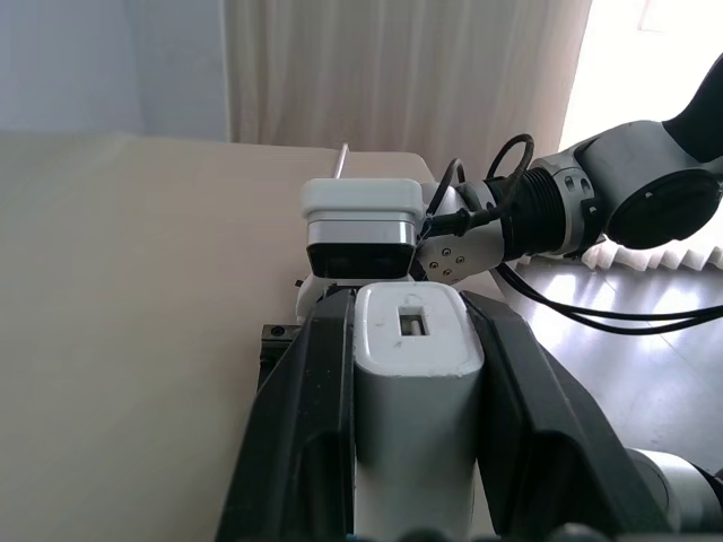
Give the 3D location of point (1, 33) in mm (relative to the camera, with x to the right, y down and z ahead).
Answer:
(-673, -450, 820)

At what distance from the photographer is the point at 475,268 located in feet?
0.970

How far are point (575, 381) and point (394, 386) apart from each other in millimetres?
28

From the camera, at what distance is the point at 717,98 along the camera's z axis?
0.796ft

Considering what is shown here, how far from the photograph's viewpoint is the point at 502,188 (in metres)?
0.290

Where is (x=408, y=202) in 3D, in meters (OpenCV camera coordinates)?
(0.018, -0.027, 0.169)

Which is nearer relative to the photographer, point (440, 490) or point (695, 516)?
point (440, 490)

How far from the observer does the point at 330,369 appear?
0.225 ft

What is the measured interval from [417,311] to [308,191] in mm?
94

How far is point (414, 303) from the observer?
89 millimetres

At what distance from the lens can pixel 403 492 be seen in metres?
0.078

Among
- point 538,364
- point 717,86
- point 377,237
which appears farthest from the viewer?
point 717,86

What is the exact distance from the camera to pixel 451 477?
0.077m

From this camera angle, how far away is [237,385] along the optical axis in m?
0.249

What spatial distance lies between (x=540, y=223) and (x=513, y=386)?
239mm

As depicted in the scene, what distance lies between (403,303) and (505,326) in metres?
0.020

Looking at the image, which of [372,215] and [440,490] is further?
[372,215]

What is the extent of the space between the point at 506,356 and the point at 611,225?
0.824 feet

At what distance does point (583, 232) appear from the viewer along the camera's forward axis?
0.927 ft

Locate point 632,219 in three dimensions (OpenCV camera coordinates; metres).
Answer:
(0.168, -0.033, 0.272)

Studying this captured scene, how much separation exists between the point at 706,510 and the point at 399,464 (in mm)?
331

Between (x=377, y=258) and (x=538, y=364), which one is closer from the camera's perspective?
(x=538, y=364)

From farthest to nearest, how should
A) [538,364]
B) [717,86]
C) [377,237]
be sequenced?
[717,86], [377,237], [538,364]
